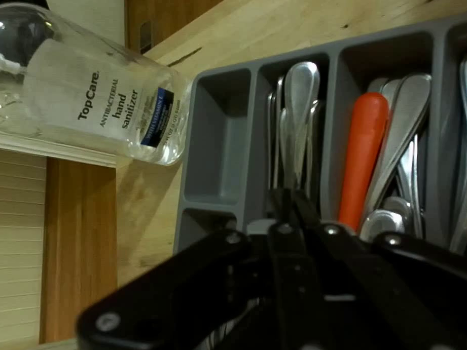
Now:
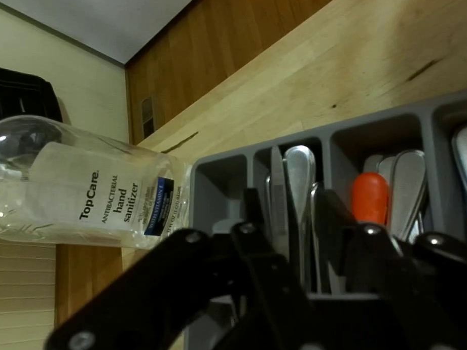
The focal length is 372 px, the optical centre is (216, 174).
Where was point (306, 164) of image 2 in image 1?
[310, 81]
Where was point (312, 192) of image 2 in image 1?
[311, 110]
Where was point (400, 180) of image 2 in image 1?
[402, 103]
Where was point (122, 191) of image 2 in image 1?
[121, 97]
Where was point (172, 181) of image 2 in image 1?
[172, 94]
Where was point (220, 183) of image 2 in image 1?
[220, 99]
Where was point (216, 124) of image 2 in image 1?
[221, 40]
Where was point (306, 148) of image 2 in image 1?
[312, 64]
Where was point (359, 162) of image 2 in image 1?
[364, 84]
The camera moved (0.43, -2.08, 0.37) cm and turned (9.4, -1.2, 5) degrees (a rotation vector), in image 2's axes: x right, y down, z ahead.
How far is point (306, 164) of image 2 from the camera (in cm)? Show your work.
Same point in image 1: (310, 81)
Lens distortion: small
Corrected for the turn = (310, 81) rotated by (-9.4, 1.2, -5) degrees = (310, 136)
Parallax in y = 136 - 164 = -28 px
Pixels from centre = 136 - 174 = -38 px
Depth = (focal length * move down - pixels from centre * move ahead) / parallax = (372 * (-2.08) - (-38) * 0.37) / (-28) = (-773.76 - (-14.06)) / (-28) = -759.7 / (-28) = 27.1 cm
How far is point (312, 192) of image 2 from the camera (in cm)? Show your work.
Same point in image 1: (311, 110)
Lens distortion: small
Corrected for the turn = (311, 110) rotated by (-9.4, 1.2, -5) degrees = (314, 163)
Parallax in y = 163 - 192 = -29 px
Pixels from centre = 163 - 174 = -11 px
Depth = (focal length * move down - pixels from centre * move ahead) / parallax = (372 * (-2.08) - (-11) * 0.37) / (-29) = (-773.76 - (-4.07)) / (-29) = -769.69 / (-29) = 26.5 cm
